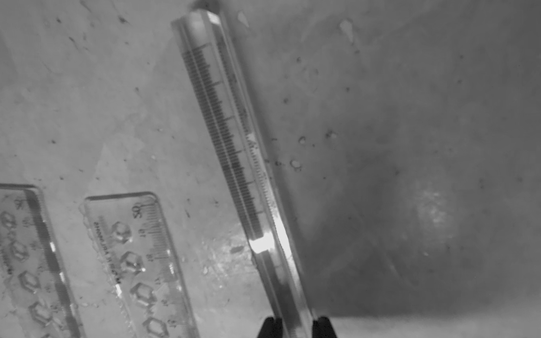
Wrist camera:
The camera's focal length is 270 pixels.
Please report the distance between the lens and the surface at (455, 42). about 70 millimeters
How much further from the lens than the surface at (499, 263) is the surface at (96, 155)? about 23 millimeters
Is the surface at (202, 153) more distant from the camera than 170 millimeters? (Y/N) N
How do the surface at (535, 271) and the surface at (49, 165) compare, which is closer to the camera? the surface at (535, 271)
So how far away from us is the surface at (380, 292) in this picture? about 95 millimeters
